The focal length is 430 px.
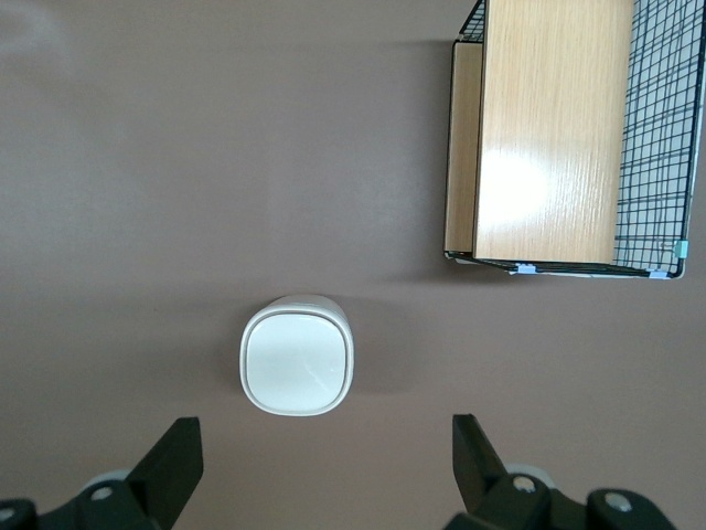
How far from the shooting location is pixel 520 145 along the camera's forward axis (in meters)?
0.458

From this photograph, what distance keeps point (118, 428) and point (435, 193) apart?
1.934 ft

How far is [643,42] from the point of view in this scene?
44.4cm

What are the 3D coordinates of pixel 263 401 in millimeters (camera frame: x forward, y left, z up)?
(495, 111, -158)

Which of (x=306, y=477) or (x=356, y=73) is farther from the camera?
(x=306, y=477)

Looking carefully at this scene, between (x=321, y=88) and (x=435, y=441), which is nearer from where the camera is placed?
(x=321, y=88)

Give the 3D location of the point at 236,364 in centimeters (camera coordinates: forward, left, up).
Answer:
(63.2, 18.1, -14.7)

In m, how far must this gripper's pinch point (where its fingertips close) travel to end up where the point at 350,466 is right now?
0.556

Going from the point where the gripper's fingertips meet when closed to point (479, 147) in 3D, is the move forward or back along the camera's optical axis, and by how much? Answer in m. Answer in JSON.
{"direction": "forward", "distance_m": 0.305}

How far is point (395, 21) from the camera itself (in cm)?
60.0

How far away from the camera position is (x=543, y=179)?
46.2 cm

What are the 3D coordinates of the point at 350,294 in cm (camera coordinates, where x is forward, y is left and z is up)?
(62.9, 1.1, -4.2)

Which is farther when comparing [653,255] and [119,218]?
[119,218]

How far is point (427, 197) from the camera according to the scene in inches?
24.40

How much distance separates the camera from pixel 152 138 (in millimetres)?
605

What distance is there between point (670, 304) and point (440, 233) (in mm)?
369

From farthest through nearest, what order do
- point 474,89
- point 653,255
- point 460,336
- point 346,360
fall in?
point 460,336 → point 474,89 → point 346,360 → point 653,255

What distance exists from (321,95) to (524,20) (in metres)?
0.279

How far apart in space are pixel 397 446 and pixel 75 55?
28.99 inches

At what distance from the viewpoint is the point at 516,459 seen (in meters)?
0.654

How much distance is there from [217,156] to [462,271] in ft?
1.290

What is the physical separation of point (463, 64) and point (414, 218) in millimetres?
224

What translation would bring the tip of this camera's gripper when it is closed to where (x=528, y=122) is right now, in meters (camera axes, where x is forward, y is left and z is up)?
(0.301, -0.194, 0.209)

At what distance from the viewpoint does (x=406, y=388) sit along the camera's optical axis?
0.641 metres

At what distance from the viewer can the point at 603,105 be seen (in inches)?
18.03

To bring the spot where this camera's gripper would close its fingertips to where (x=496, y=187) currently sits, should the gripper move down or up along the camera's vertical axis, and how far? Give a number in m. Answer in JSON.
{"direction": "up", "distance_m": 0.139}

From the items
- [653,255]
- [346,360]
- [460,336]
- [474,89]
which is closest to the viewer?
[653,255]
